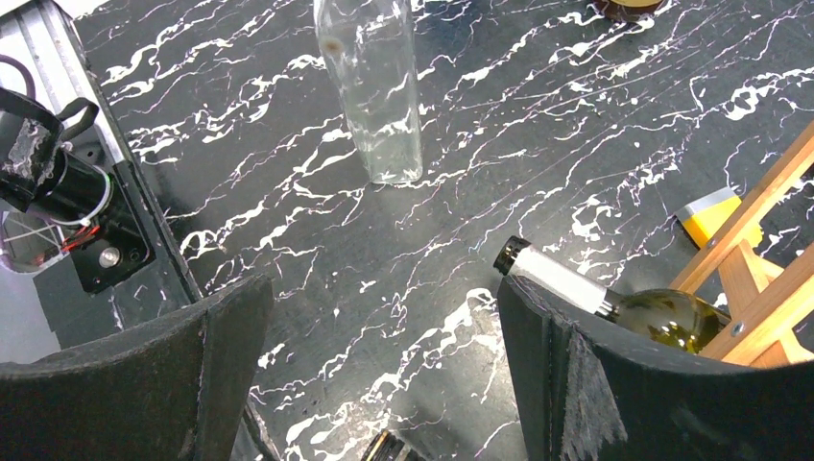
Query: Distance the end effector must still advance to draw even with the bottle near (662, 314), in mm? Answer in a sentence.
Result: Projected onto the approach axis, the distance from the fingertips to the bottle near (662, 314) comes to 36 mm.
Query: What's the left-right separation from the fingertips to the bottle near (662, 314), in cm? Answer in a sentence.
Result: Measured left/right from the fingertips, the bottle near (662, 314) sits 15.8 cm to the right.
